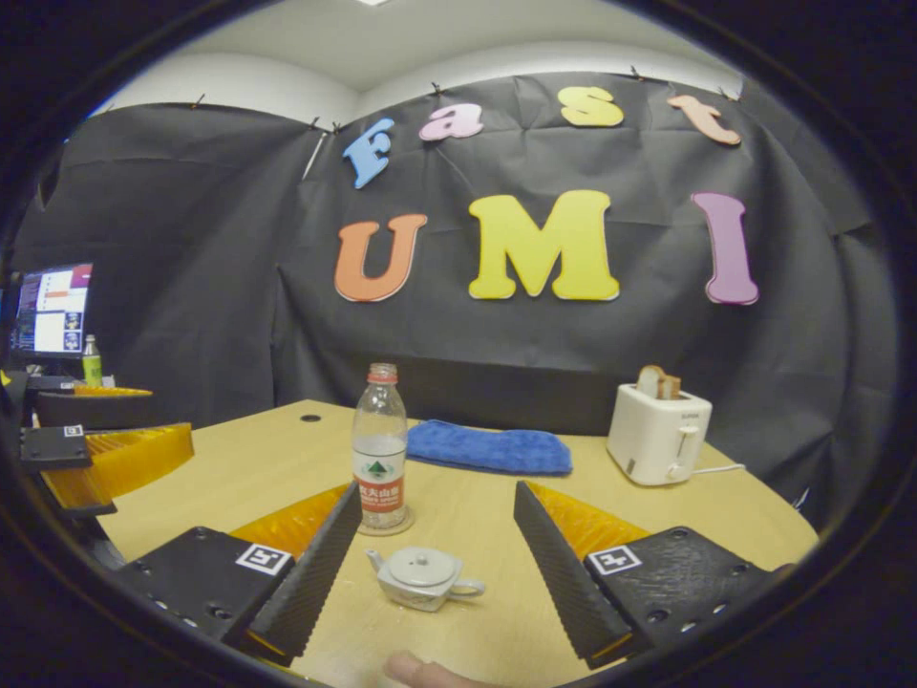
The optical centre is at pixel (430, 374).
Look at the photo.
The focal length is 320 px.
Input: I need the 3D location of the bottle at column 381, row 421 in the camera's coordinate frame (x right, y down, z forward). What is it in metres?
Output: (-0.052, 0.055, 0.315)
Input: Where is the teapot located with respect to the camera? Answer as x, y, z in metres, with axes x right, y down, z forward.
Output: (-0.010, 0.179, 0.204)
